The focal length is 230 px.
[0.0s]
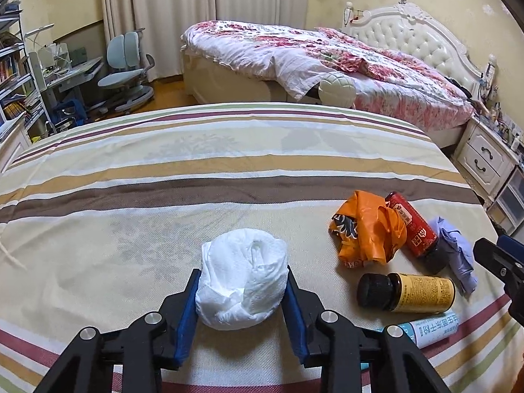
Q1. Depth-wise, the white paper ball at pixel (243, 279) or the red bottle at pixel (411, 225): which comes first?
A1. The white paper ball.

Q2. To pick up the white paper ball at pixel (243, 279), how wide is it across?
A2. 39 millimeters.

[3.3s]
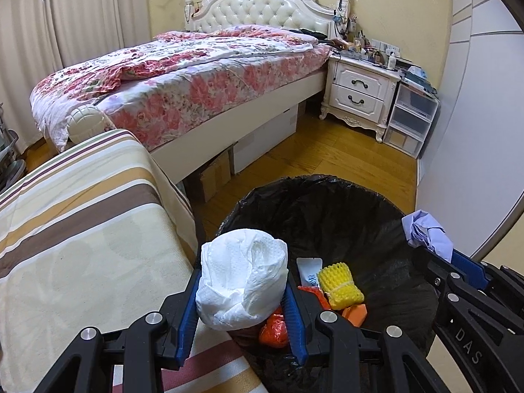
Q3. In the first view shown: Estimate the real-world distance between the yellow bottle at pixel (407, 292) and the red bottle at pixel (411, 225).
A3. 58 millimeters.

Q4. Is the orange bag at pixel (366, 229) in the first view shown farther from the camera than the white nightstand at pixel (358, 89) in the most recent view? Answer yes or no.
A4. No.

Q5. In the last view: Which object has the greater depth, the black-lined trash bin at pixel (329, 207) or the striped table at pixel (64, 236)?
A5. The black-lined trash bin.

